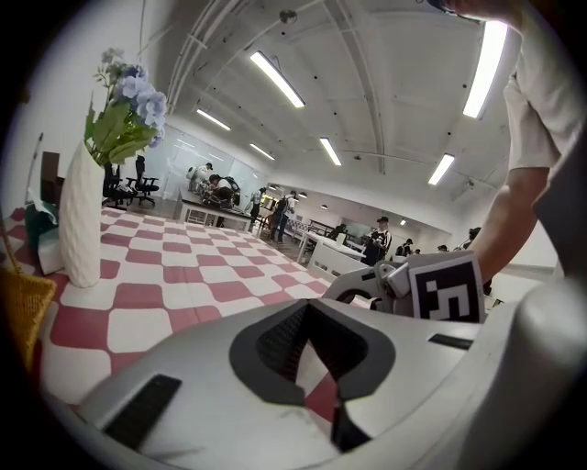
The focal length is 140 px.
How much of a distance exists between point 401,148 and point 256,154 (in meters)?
4.844

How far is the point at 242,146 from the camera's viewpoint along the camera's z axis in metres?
4.382

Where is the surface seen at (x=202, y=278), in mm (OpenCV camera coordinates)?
(-220, 104, 258)

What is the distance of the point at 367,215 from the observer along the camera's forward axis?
467.2 cm

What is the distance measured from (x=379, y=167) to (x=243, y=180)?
4.778 meters

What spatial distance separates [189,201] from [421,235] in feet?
19.384

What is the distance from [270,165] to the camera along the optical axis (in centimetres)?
550.2

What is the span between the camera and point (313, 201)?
5.454 metres

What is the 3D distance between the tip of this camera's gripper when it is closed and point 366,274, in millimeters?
81

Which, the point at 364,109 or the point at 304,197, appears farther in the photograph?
the point at 304,197

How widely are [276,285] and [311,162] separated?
5463 millimetres

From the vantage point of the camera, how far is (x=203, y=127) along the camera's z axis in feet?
10.529

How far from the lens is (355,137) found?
3.127 m

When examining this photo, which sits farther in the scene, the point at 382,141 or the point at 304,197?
the point at 304,197

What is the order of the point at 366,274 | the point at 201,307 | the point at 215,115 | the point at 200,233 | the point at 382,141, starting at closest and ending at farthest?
the point at 366,274
the point at 201,307
the point at 200,233
the point at 382,141
the point at 215,115

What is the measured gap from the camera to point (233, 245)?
1.713ft

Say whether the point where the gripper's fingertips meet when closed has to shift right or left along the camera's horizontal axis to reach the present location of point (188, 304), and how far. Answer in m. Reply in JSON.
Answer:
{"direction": "left", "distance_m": 0.200}

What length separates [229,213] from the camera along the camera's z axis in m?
1.321

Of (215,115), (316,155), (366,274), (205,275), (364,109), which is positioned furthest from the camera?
(316,155)

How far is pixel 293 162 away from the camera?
17.588ft

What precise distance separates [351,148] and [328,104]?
1632mm

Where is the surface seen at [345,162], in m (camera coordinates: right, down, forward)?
(1.499, -2.407, 4.504)

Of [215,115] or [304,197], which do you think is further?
[304,197]

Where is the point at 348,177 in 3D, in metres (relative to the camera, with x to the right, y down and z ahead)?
(1.589, -1.842, 4.479)

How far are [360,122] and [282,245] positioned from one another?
11.940 ft

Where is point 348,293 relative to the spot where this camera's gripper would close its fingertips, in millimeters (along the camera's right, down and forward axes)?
(49, 23, 48)

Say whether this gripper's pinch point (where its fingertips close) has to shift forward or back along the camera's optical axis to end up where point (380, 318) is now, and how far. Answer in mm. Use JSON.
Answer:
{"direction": "back", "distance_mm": 46}
